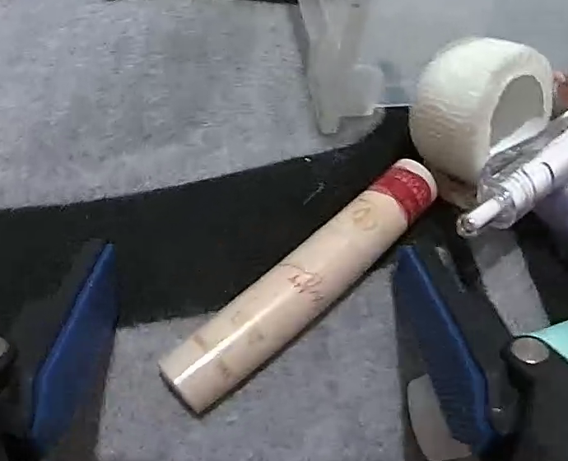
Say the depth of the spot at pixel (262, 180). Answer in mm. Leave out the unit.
140
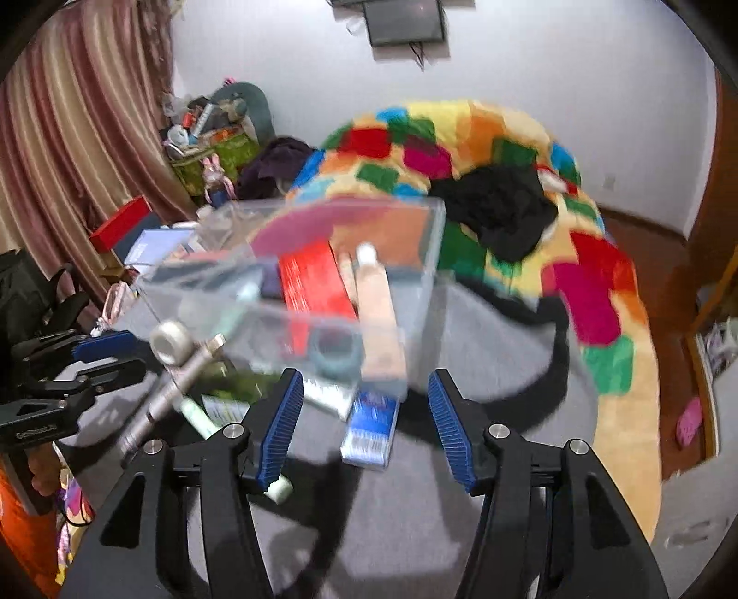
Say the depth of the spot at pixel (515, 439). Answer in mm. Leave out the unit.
67
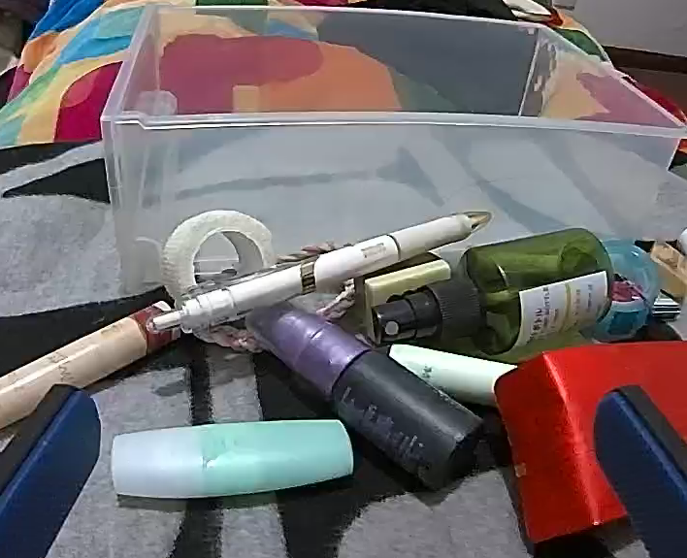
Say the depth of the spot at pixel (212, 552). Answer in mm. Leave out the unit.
154
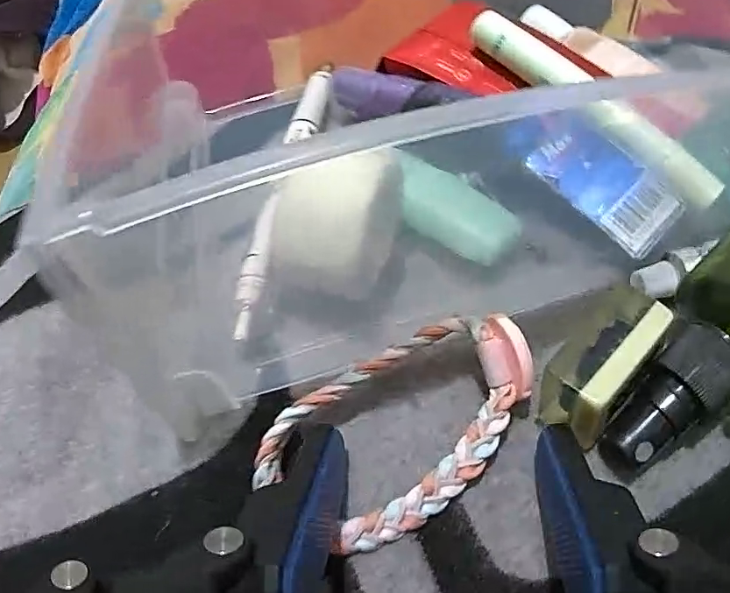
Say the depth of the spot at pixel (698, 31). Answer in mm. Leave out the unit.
204
